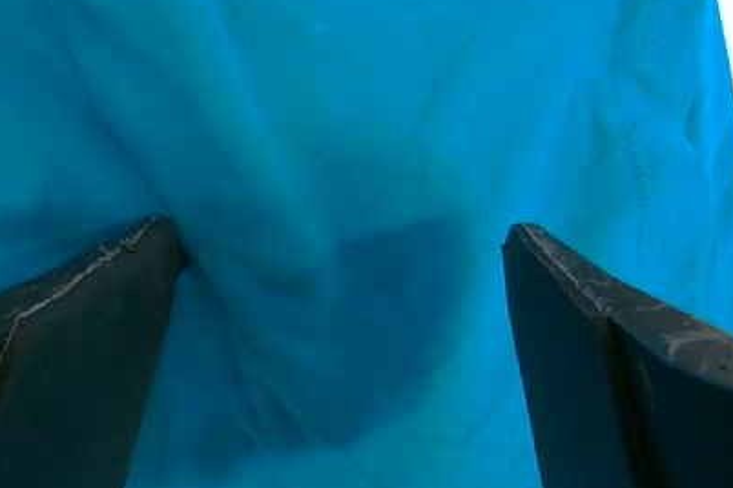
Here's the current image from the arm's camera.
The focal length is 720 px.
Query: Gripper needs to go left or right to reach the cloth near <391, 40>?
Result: right
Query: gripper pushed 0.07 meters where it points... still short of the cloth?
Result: no
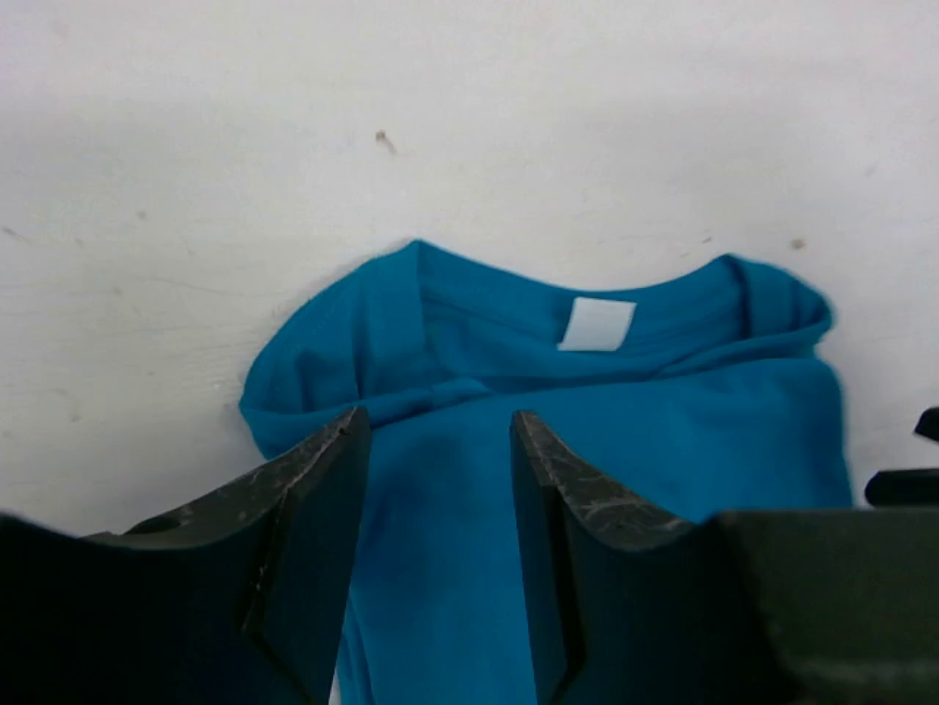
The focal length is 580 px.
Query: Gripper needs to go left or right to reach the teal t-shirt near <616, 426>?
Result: right
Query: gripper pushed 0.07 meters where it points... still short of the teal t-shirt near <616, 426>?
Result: no
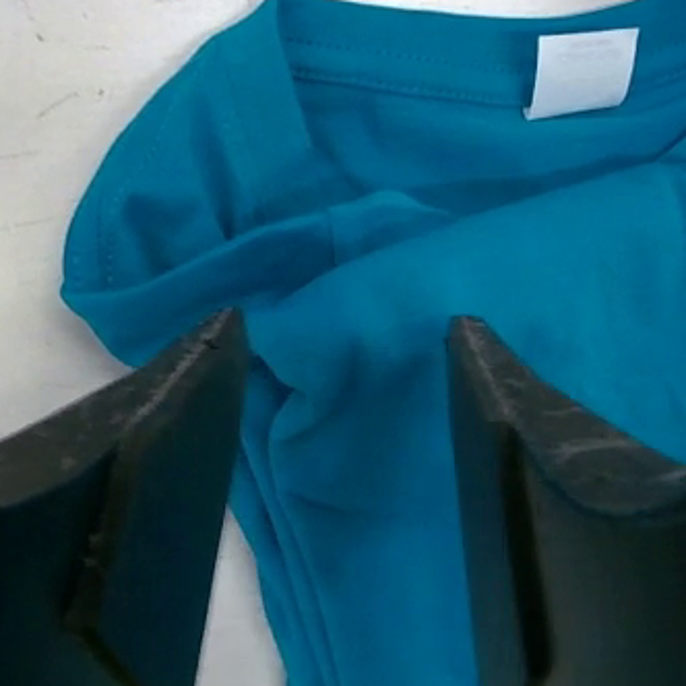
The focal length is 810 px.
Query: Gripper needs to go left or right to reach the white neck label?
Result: right
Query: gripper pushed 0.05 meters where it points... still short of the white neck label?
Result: yes
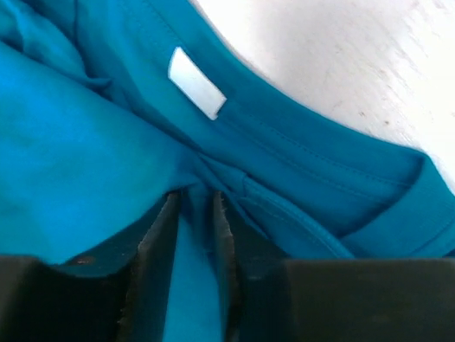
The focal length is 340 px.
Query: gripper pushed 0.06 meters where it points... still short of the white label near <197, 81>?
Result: no
